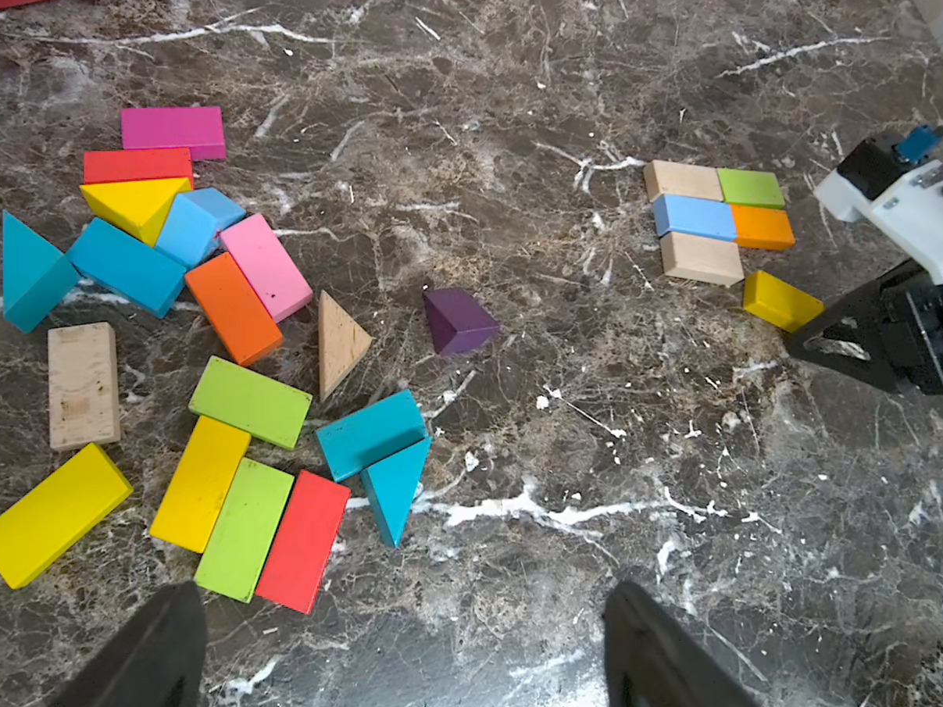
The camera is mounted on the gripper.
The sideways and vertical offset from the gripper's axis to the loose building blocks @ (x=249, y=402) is 81 mm to the left and 83 mm down.
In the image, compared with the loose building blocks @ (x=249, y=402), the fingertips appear lower.
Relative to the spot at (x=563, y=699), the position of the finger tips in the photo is higher.
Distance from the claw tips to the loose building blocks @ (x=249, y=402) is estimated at 209 mm.
